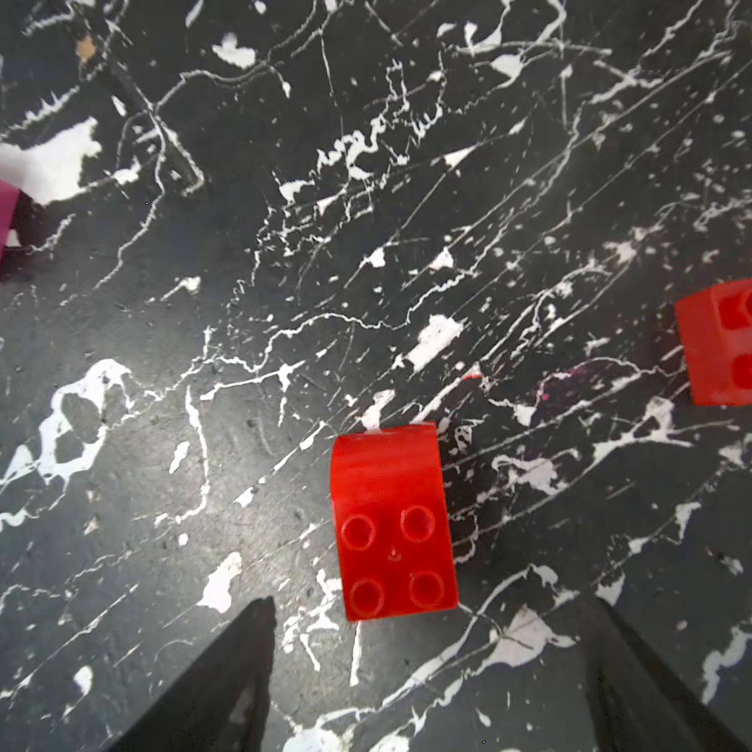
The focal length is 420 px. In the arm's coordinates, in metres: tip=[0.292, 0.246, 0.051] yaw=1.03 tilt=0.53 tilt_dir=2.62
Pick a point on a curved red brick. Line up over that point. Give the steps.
Curved red brick: at (394, 527)
Where the gripper would land: (432, 622)
Gap right in the picture ≈ -0.008 m
Gap up in the picture ≈ 0.020 m
Picture right, in the arm's axes = (cos(yaw), sin(yaw)) = (cos(1.03), sin(1.03)) = (0.515, 0.857)
Picture up, in the arm's axes = (-sin(yaw), cos(yaw)) = (-0.857, 0.515)
Move = gap right × picture right + gap up × picture up = -0.008 × (0.515, 0.857) + 0.020 × (-0.857, 0.515) = (-0.021, 0.003) m
New position = tip + move = (0.292, 0.246) + (-0.021, 0.003) = (0.271, 0.249) m
Distance to move = √((-0.021)² + 0.003²) = 0.021 m
Already lined up (within 0.02 m)? 0.021 ≥ 0.02, so no
